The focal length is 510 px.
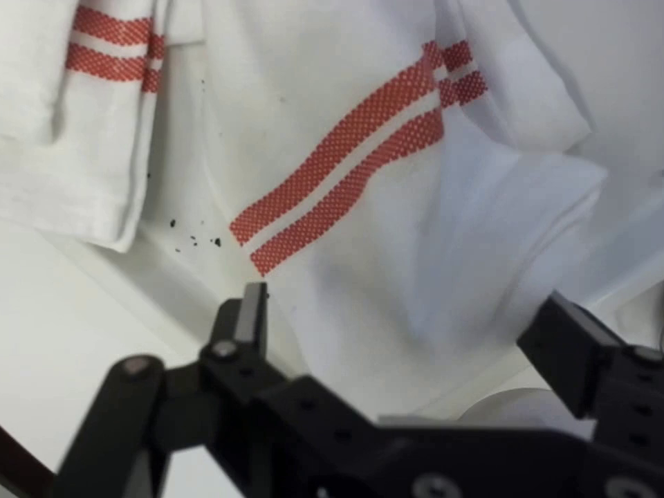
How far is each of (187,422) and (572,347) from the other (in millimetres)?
102

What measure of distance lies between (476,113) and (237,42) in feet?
0.334

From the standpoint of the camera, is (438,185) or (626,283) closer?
(438,185)

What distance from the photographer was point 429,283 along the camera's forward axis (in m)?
0.164

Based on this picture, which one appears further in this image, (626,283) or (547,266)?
(626,283)

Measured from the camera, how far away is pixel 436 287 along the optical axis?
0.536 ft

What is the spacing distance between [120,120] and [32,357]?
0.160 meters

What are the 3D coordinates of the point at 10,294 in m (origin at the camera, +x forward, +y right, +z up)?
(0.257, -0.170, -0.024)

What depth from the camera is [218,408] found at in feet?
0.360

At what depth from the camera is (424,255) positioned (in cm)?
16.5

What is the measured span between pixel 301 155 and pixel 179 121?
2.84 inches

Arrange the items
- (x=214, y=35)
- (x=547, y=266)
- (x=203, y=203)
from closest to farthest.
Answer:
(x=547, y=266)
(x=214, y=35)
(x=203, y=203)

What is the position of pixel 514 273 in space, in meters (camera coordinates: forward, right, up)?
(0.153, 0.053, -0.007)

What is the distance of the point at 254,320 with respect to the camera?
5.20 inches

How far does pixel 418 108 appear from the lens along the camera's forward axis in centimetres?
16.3

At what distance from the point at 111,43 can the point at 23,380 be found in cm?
20.2

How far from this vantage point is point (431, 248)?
16.4 cm

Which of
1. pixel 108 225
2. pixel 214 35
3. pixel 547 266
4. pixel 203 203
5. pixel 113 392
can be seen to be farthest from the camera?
pixel 203 203

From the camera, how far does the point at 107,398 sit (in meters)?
0.095

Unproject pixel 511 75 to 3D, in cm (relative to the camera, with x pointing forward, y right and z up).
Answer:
(21.8, 7.5, 7.3)

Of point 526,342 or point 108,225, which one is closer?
point 526,342

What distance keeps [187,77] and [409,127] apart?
0.107 meters

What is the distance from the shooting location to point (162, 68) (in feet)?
0.695
